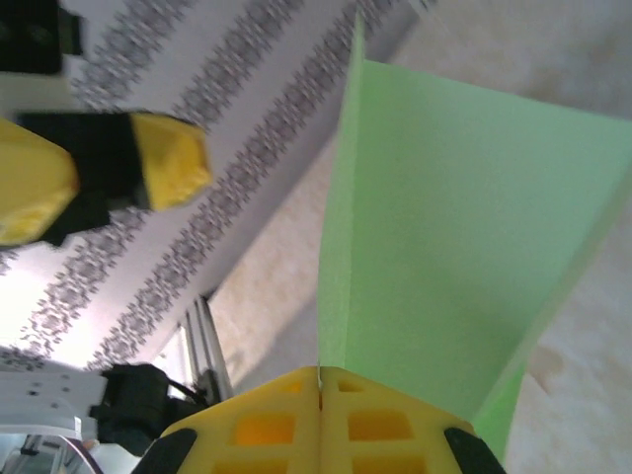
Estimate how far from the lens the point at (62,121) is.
8.3 inches
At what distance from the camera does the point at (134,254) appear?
27.8 inches
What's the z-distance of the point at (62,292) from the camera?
26.9 inches
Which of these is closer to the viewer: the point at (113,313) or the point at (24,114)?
the point at (24,114)
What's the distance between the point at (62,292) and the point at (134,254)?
5.4 inches
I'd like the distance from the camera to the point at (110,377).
17.5 inches
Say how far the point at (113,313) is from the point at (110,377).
12.7 inches
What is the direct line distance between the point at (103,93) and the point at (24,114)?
18.6 inches
